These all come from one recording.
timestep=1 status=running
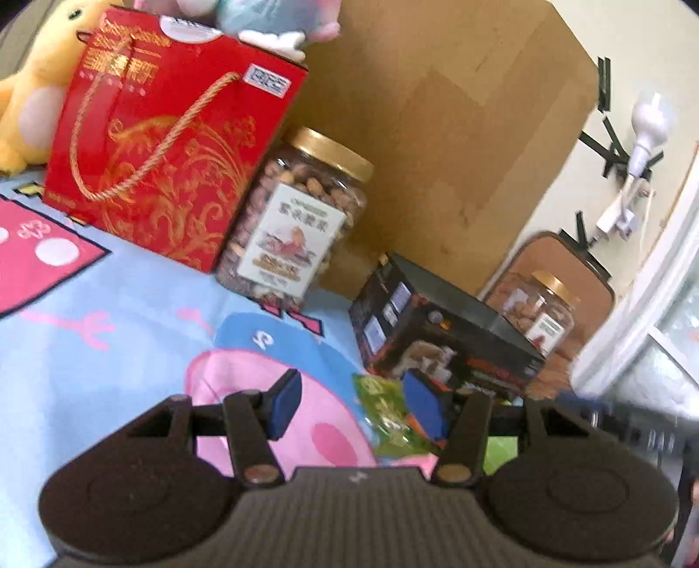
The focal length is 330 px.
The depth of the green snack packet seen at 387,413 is 23.5 centimetres.
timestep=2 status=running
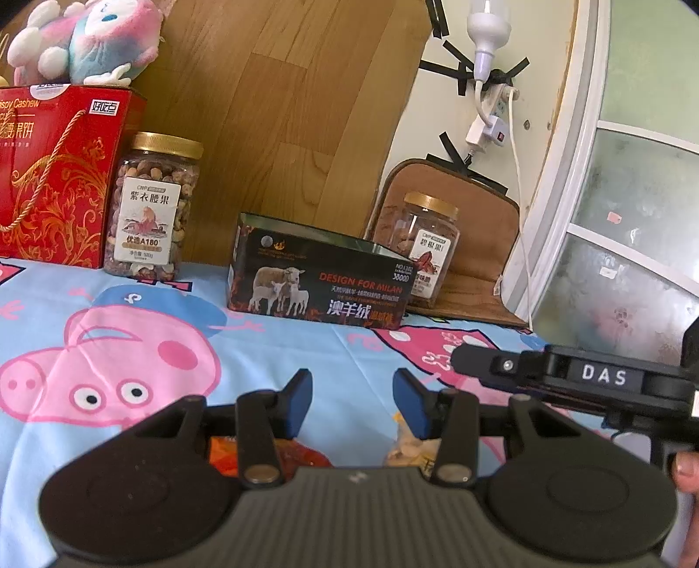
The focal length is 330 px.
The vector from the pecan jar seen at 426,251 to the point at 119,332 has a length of 39.8 centimetres.
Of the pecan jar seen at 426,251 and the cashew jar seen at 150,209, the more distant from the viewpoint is the pecan jar.
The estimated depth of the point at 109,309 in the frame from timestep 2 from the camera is 21.2 centimetres.
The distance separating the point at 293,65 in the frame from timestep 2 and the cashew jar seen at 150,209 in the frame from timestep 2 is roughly 28.9 centimetres.
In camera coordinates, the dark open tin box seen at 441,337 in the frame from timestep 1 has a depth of 27.1 centimetres.
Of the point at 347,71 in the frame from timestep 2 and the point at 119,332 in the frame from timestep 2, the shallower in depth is the point at 119,332 in the frame from timestep 2.
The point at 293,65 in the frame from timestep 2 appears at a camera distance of 37.0 centimetres.
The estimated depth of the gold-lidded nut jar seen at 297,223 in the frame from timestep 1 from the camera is 25.2 centimetres.
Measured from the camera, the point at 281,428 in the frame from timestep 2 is 9.1 centimetres away.
